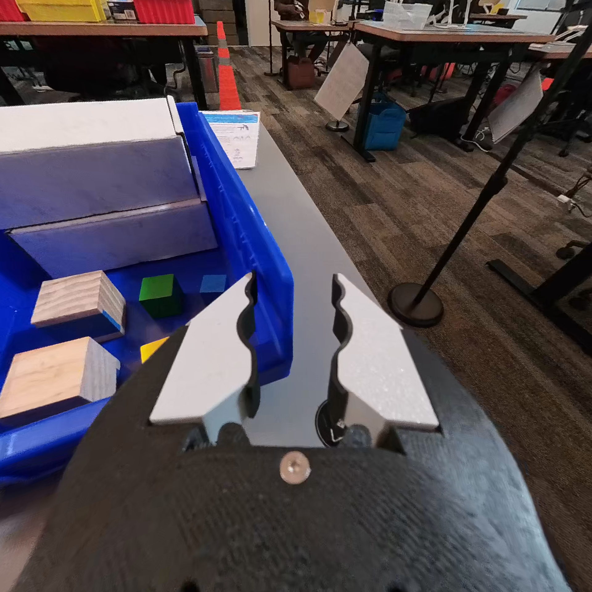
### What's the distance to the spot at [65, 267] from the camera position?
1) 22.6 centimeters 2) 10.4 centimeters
1)

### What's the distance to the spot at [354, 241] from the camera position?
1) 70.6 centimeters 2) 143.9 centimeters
2)

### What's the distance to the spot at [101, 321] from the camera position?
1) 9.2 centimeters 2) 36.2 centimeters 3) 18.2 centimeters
3)

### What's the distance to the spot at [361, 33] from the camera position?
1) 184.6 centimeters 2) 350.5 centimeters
1)

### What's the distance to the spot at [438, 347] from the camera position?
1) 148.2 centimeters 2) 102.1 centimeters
2)

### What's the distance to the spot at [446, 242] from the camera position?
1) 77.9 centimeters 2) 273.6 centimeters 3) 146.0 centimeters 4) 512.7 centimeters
3)

